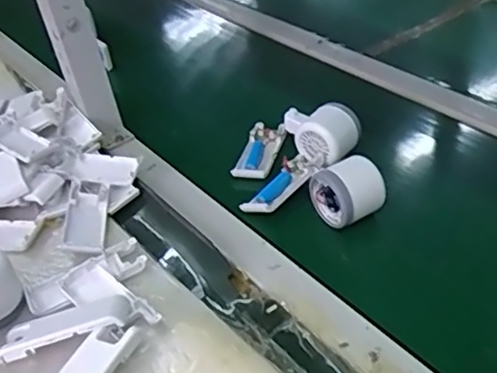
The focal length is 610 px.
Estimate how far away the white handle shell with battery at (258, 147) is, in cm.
70.4
